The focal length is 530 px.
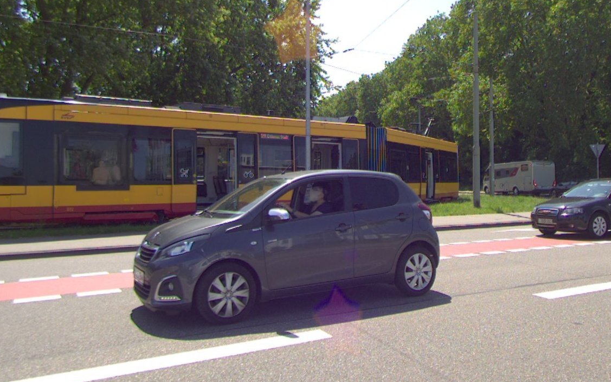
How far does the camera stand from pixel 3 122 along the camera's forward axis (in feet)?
50.5

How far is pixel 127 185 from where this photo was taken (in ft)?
49.3

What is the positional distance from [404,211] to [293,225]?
145 cm

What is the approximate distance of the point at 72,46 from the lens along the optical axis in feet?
81.3

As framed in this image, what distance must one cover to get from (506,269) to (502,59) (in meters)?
42.1

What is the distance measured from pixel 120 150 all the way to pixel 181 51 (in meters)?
17.9

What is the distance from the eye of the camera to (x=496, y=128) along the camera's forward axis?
43.6 meters

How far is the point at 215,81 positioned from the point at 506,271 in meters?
24.8

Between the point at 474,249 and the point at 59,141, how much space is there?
10645 millimetres

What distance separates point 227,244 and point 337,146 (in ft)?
46.0

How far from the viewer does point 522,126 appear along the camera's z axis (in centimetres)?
5051

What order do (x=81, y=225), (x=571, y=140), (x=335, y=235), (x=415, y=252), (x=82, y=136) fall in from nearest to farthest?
(x=335, y=235) < (x=415, y=252) < (x=81, y=225) < (x=82, y=136) < (x=571, y=140)

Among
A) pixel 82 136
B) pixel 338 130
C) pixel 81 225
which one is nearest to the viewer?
pixel 81 225

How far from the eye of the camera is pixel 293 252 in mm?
5458

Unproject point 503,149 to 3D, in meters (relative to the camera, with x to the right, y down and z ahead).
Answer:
(21.42, -4.34, 56.42)

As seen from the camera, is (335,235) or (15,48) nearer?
(335,235)

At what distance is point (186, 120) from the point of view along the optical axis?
15901mm

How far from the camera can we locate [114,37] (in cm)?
2886

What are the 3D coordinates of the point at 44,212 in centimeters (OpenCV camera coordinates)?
(-654, 52, 1391)

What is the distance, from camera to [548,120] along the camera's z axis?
42.4 metres

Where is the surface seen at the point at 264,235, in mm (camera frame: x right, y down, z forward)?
(-398, 425, 5423)

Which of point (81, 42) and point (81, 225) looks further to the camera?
point (81, 42)

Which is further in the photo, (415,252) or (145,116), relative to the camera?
(145,116)
